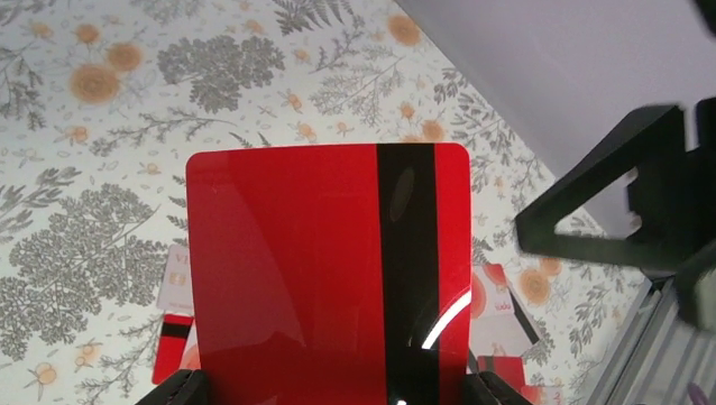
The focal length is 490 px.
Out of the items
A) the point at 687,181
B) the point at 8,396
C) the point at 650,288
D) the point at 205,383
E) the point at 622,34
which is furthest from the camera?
the point at 650,288

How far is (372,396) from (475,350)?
0.416 m

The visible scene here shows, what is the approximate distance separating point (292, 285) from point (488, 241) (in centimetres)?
47.4

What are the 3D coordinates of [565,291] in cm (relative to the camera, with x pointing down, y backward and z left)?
(10.0, -55.6, -23.2)

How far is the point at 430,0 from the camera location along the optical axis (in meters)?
0.665

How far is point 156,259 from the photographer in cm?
38.5

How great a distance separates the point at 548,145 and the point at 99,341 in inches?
22.06

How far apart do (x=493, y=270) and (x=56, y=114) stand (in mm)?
443

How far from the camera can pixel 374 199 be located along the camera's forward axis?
91 mm

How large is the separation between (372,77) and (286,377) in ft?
1.646

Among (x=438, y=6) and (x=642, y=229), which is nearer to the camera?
(x=642, y=229)

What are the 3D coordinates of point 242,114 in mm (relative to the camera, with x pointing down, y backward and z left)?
(-85, -471, 113)

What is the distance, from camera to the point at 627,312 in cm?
58.6

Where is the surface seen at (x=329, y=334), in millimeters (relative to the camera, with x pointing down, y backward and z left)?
(25, -91, 5)

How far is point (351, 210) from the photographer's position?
0.090 meters

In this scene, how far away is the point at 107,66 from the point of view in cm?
43.2

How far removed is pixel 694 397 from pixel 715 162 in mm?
516

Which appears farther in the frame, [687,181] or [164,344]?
[164,344]

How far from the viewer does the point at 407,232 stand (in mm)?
92

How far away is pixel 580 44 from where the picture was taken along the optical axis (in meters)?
0.579

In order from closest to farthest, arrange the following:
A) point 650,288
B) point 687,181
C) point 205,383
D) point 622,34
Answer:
1. point 205,383
2. point 687,181
3. point 622,34
4. point 650,288

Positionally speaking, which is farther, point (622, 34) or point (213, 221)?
point (622, 34)

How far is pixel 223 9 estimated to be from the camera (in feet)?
1.679
